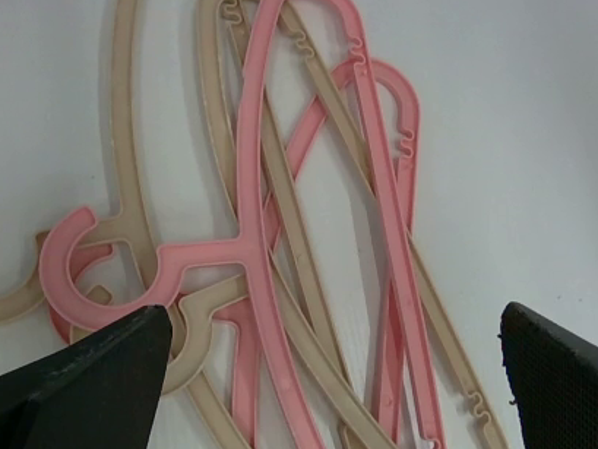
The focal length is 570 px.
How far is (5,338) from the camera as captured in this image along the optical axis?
331mm

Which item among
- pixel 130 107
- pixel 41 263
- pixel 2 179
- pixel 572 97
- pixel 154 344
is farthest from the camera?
pixel 572 97

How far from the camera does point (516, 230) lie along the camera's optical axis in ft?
1.460

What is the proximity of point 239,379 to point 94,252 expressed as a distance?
0.118 metres

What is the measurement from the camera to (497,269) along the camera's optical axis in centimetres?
43.1

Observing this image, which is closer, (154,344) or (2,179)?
(154,344)

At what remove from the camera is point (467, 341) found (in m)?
0.408

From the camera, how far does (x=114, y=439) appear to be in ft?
0.372

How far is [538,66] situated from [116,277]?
39.3cm

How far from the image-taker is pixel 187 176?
1.267 ft

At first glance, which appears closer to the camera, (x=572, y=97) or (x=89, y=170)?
(x=89, y=170)

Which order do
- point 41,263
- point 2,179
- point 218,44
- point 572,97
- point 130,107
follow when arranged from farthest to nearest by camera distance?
point 572,97 → point 218,44 → point 130,107 → point 2,179 → point 41,263

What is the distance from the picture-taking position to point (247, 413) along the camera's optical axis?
0.353 meters

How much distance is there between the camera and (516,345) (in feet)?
0.434

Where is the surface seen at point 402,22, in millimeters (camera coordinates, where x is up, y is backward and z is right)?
(165, -469, 85)

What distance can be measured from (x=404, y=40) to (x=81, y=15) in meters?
0.243

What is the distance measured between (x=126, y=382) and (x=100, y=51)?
0.326 meters

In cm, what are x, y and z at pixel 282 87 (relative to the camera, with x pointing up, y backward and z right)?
(10.0, -42.3, -1.1)

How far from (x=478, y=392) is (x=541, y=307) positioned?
0.303 ft

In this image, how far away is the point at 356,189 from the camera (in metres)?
0.417

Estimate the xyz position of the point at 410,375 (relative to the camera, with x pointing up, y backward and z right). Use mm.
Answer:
(-99, -367, 73)

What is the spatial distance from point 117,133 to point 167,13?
0.337 ft

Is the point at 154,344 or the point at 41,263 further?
the point at 41,263
